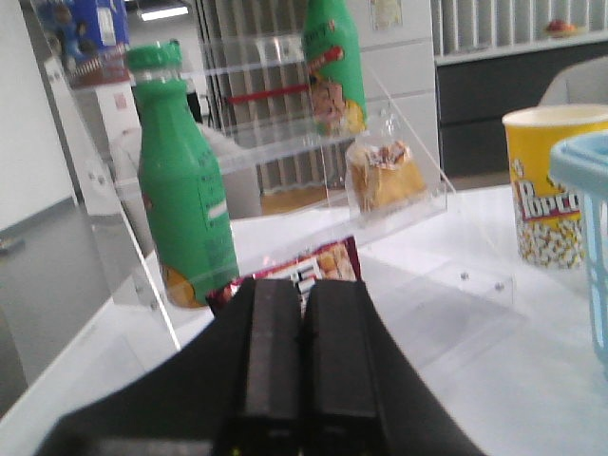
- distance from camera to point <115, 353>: 53 centimeters.
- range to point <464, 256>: 65 centimeters.
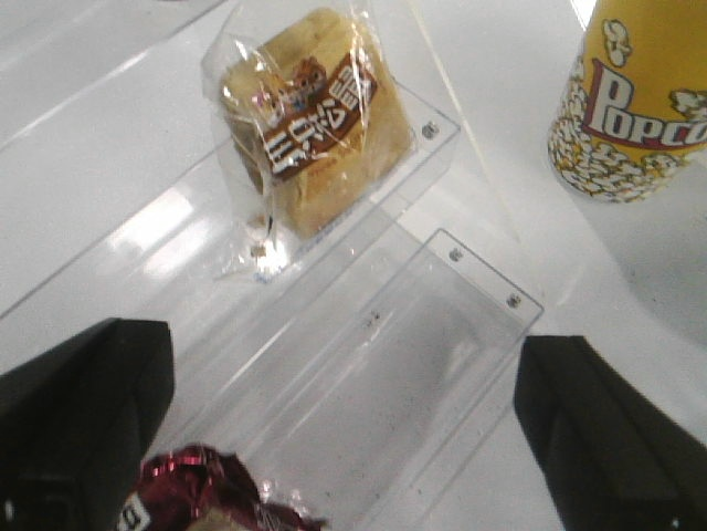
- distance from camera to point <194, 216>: 39 centimeters.
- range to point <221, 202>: 39 centimeters.
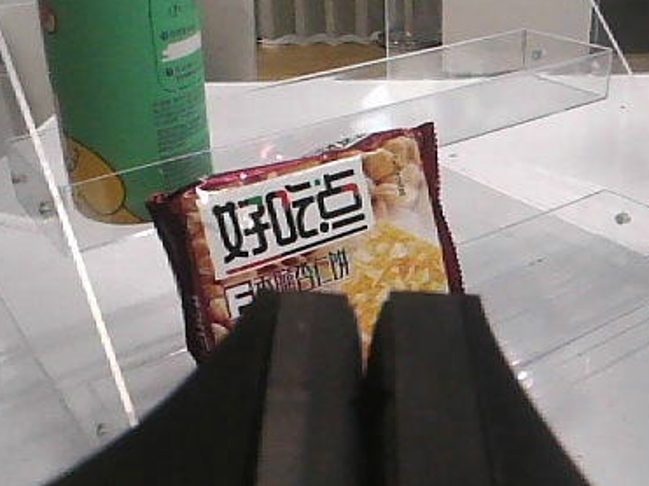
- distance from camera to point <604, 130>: 75 centimeters.
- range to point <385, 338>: 10 centimeters.
